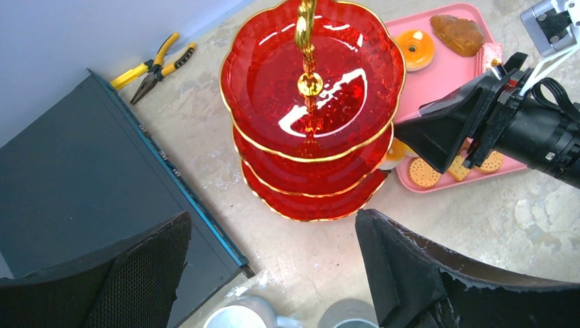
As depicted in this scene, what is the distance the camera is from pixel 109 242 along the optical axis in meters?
0.450

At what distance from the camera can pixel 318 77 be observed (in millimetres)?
257

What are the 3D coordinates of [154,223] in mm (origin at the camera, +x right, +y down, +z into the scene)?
(-214, 86, 449)

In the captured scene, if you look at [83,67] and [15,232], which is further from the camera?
[83,67]

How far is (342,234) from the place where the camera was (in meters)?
0.455

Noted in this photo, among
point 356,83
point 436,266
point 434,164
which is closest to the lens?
point 436,266

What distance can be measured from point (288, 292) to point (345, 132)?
0.302 meters

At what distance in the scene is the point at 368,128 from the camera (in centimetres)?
23.9

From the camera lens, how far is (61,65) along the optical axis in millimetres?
502

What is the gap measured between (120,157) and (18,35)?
8.80 inches

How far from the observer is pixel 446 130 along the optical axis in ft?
0.952

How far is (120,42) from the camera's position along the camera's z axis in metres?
0.526

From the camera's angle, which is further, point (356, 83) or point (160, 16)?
point (160, 16)

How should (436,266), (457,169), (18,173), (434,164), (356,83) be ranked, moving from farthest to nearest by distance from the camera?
(18,173), (457,169), (434,164), (356,83), (436,266)

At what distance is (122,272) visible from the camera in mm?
84

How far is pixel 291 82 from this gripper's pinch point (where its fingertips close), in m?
0.156

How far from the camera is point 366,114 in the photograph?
0.246 m

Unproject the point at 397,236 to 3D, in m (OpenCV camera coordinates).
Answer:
(0.036, 0.024, 0.103)

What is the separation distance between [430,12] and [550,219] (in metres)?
0.387

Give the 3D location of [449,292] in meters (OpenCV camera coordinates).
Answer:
(0.036, 0.029, 0.067)

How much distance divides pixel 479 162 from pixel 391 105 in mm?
125

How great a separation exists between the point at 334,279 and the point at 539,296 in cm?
42.3

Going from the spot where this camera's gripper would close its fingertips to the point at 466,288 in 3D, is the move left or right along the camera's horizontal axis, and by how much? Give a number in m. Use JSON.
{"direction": "right", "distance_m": 0.043}

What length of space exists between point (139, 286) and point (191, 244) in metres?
0.363

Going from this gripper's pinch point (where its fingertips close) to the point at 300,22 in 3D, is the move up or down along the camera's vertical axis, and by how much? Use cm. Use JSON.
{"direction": "up", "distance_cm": 11.4}

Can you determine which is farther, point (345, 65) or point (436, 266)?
point (345, 65)

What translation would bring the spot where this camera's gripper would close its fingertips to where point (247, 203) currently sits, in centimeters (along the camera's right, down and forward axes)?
(-7.0, 3.6, 33.5)
